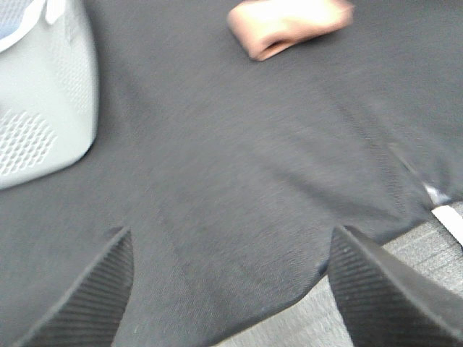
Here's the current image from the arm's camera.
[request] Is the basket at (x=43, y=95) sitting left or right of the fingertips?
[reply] left
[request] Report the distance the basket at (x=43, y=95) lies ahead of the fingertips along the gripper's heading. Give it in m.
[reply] 0.264
